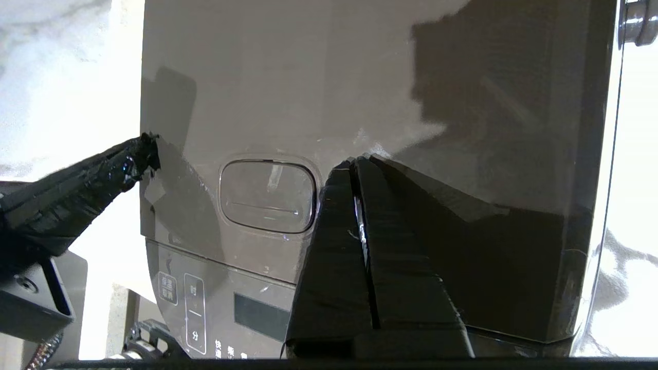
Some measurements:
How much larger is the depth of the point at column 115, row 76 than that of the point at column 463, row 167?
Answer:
approximately 486 mm
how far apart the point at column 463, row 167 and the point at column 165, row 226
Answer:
approximately 178 mm
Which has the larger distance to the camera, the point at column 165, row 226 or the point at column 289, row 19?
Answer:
the point at column 165, row 226
